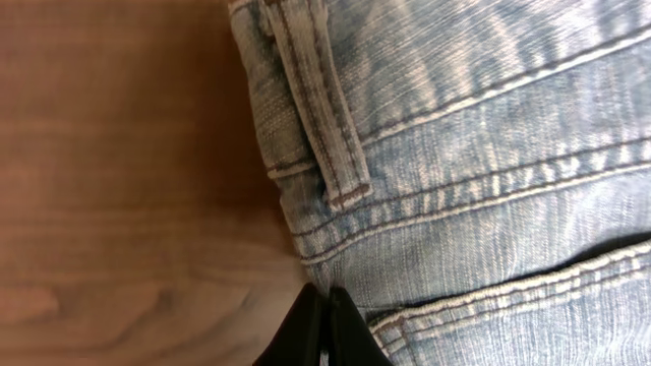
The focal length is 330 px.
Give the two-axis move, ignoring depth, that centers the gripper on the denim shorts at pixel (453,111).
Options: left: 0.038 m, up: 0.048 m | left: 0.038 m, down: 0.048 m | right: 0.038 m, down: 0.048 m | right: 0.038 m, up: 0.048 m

right: 0.038 m, up: 0.048 m

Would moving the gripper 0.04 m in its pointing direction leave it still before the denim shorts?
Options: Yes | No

No

